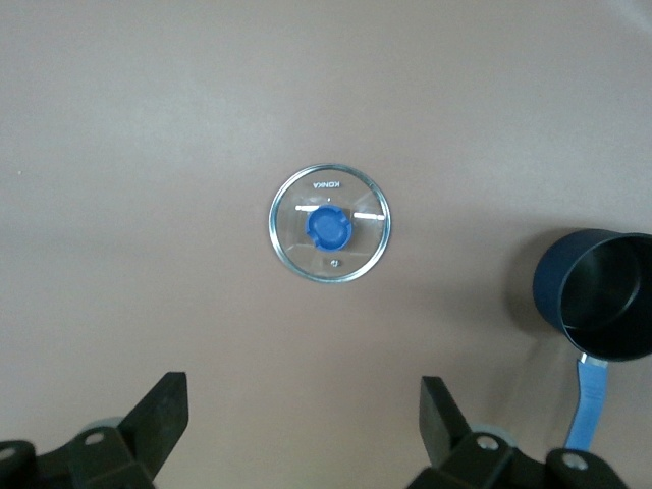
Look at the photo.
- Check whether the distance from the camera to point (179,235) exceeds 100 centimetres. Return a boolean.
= False
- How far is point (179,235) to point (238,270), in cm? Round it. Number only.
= 10
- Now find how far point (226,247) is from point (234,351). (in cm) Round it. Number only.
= 17
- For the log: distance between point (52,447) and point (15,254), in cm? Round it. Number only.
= 33
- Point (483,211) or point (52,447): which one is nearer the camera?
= point (483,211)
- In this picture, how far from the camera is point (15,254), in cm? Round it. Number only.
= 59
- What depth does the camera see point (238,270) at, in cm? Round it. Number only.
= 59
